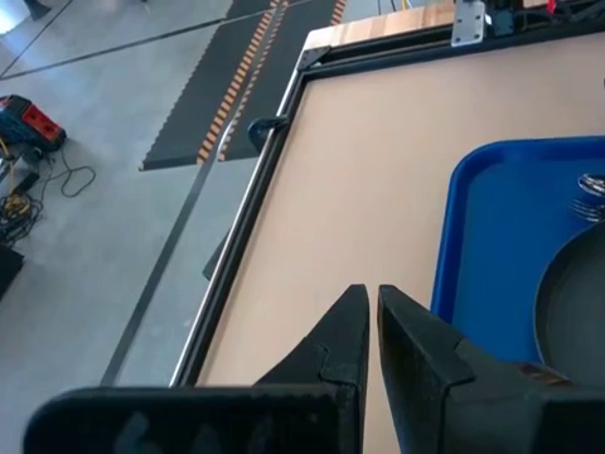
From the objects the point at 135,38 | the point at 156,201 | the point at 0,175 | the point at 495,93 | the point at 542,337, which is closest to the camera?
the point at 542,337

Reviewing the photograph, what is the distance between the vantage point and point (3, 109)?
2.627 metres

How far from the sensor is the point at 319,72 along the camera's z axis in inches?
36.85

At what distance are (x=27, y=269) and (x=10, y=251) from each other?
13.6 centimetres

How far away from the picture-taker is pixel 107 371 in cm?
157.7

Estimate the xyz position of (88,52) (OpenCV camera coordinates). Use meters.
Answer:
(-1.859, -1.526, 3.709)

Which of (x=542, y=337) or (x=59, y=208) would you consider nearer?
(x=542, y=337)

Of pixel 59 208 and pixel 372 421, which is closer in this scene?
pixel 372 421

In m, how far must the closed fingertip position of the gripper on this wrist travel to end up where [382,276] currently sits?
0.454

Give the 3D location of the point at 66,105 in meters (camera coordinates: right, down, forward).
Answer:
(-1.787, -0.923, 3.234)

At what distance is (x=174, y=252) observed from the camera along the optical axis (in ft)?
5.945

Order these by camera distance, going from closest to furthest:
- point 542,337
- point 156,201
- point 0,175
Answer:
1. point 542,337
2. point 156,201
3. point 0,175

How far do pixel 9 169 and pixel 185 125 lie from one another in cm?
123.1

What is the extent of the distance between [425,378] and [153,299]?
1771 mm

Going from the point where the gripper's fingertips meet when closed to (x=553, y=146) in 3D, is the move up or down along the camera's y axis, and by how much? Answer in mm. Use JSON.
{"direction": "up", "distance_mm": 129}

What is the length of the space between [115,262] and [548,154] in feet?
6.072

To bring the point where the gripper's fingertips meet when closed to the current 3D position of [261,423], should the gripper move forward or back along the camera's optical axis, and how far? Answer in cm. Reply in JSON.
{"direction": "back", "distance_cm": 7.4}

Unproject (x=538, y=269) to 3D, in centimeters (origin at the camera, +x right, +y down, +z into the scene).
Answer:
(27.8, 5.0, 45.8)

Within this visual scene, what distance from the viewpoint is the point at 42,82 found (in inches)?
145.56

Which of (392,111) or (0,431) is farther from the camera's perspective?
(0,431)

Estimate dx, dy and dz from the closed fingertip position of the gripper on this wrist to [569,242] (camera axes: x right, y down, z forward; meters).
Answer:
(0.277, -0.002, 0.320)

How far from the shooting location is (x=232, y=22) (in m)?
3.000

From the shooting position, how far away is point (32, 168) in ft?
8.952

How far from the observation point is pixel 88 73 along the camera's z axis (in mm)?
3431

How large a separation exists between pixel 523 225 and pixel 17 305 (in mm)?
2268

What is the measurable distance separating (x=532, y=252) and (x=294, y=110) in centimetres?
58.0

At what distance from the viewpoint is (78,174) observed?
2.538 metres
